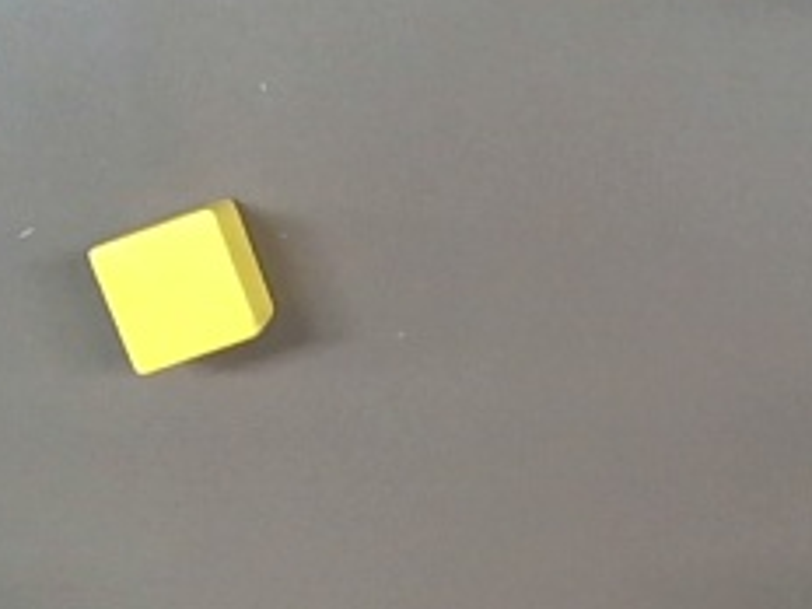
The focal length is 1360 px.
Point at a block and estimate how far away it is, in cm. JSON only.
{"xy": [176, 285], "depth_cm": 49.1}
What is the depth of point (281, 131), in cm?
52.6
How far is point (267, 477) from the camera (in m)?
0.562
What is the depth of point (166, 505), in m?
0.566
